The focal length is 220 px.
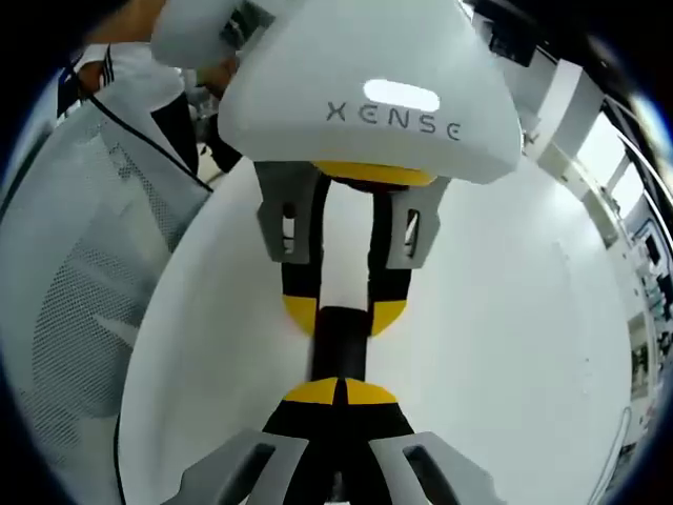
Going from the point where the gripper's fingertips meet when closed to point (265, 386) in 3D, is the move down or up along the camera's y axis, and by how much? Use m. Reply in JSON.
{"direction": "down", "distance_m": 0.033}

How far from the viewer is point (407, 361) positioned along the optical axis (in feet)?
0.531

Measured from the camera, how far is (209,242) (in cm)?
20.0

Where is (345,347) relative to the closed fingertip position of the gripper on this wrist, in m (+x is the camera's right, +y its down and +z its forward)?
(-0.006, -0.002, 0.017)

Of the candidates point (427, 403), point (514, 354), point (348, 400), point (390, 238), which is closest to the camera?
point (348, 400)

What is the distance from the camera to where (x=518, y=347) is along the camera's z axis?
17.0cm

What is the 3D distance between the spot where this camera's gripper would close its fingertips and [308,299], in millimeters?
47

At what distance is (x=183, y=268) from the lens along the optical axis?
0.182 meters

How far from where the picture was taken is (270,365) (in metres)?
0.152

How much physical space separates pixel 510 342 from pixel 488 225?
0.535ft

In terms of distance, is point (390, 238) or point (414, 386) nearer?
point (390, 238)

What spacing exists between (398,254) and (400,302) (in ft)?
0.109

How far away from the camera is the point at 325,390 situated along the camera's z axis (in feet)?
0.291

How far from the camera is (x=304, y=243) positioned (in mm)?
111

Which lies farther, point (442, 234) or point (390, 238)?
point (442, 234)

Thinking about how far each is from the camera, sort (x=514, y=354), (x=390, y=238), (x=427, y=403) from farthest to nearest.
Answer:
(x=514, y=354) → (x=427, y=403) → (x=390, y=238)

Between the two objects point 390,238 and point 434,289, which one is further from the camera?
point 434,289

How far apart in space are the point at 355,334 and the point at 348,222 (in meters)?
0.120

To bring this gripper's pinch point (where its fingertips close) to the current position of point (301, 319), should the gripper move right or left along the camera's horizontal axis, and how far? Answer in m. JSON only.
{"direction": "left", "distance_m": 0.035}

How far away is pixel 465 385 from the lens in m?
0.152

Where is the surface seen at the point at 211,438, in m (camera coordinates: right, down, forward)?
(-0.098, 0.132, 0.113)

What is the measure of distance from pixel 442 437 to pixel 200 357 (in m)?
0.209

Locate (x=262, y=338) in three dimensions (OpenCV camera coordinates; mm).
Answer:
(-59, 55, 161)

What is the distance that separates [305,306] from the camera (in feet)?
0.438

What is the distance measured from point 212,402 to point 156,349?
0.242 feet

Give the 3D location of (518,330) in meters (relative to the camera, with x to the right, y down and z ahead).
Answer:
(0.202, 0.070, 0.181)

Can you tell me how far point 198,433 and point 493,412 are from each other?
25.8 cm
